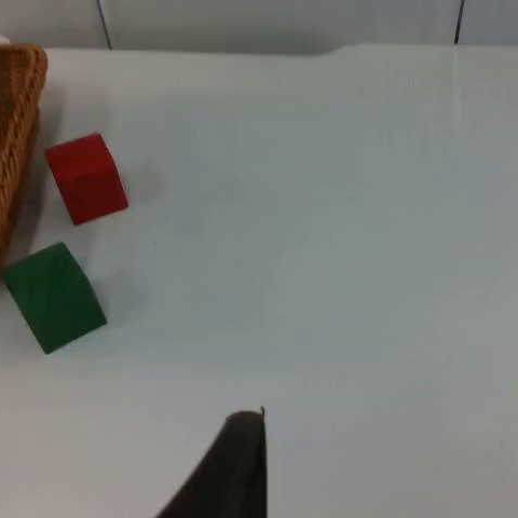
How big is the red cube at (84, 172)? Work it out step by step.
Actual size ≈ 6.6 cm
Edge pixels: (72, 141), (102, 215)
Apparent size = √((102 - 72)² + (215 - 141)²) = 80 px
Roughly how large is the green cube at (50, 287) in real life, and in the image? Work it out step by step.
Actual size ≈ 6.7 cm
Edge pixels: (32, 254), (76, 337)
Apparent size = √((76 - 32)² + (337 - 254)²) = 94 px
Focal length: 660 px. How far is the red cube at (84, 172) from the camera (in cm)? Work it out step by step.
Distance from the camera = focal length · actual size / apparent size = 660 · 6.6 / 80 = 54.5 cm
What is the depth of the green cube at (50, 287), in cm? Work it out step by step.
Distance from the camera = focal length · actual size / apparent size = 660 · 6.7 / 94 = 47.0 cm
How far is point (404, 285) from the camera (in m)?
0.51
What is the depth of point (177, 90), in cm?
69.3
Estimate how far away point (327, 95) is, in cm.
67.8
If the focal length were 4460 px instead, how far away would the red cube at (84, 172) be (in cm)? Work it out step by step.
Distance from the camera = focal length · actual size / apparent size = 4460 · 6.6 / 80 = 367.9 cm
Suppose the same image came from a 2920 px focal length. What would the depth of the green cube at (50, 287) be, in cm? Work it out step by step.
Distance from the camera = focal length · actual size / apparent size = 2920 · 6.7 / 94 = 208.1 cm
